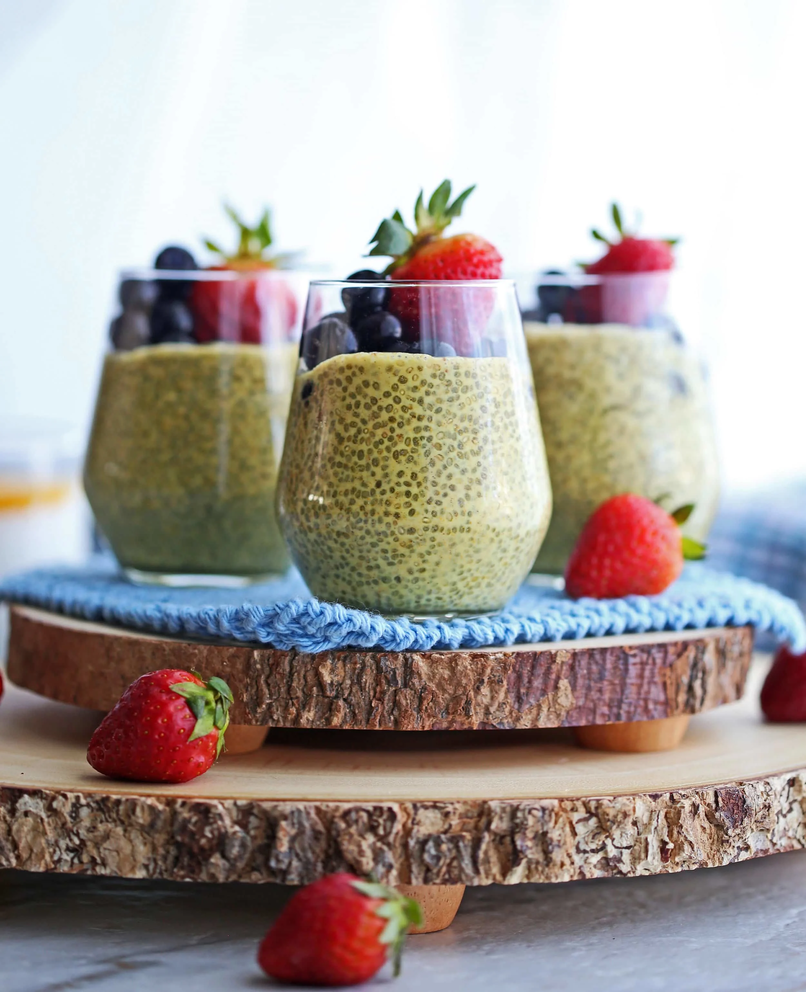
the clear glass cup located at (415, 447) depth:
0.561 metres
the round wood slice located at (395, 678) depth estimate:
0.558 metres
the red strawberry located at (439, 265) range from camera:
0.578 metres
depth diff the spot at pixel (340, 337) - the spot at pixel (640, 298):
-0.109 metres
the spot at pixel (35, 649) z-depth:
0.623 metres
